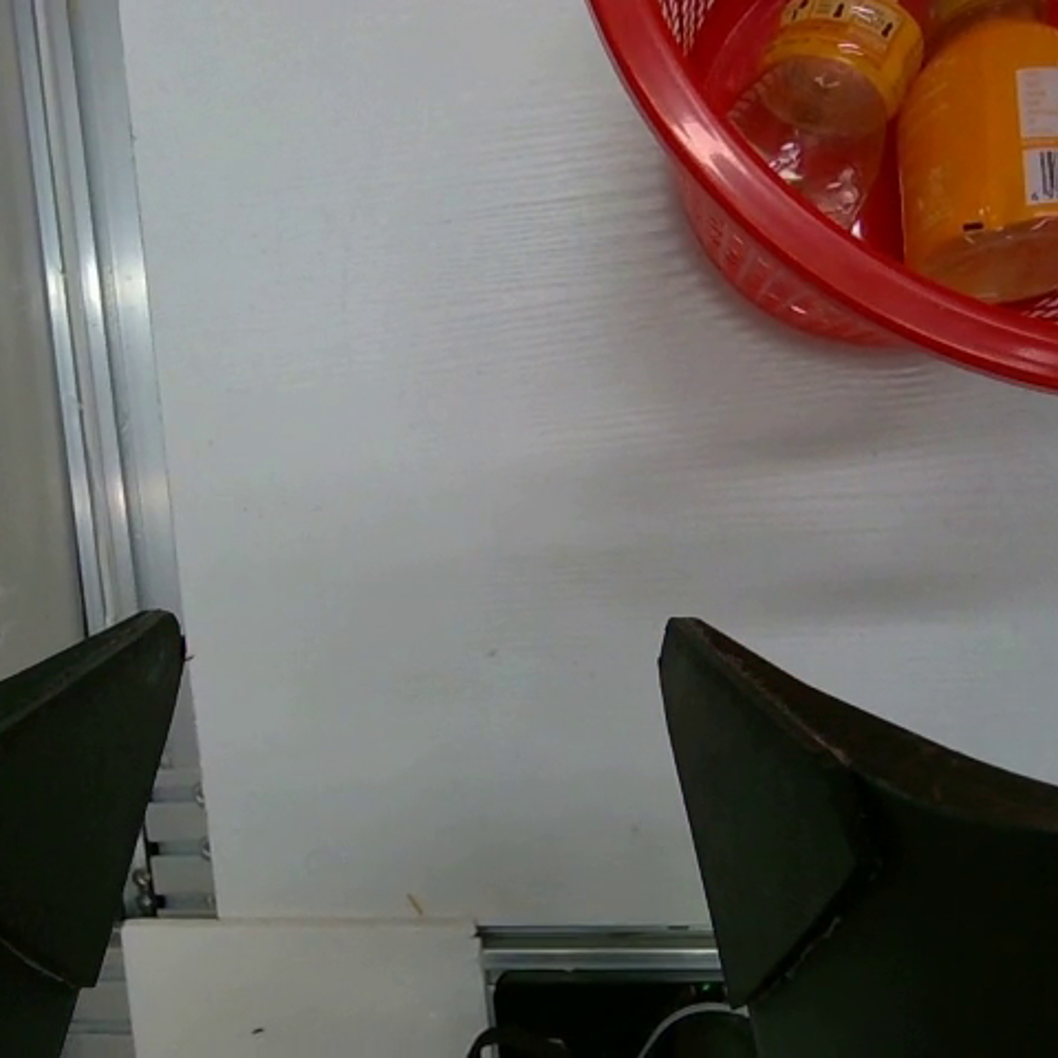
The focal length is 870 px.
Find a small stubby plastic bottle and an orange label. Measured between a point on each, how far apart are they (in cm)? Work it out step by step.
Small stubby plastic bottle: at (843, 60), depth ≈ 30.5 cm
Orange label: at (999, 126), depth ≈ 29.1 cm
Gap across the image ≈ 5.6 cm
Depth gap = 30.5 − 29.1 = 1.4 cm
Total distance = √(gap across the image² + depth gap²) = √(5.6² + 1.4²) = 5.8 cm
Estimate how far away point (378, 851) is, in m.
0.42
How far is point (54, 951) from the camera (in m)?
0.10
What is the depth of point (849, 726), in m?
0.09
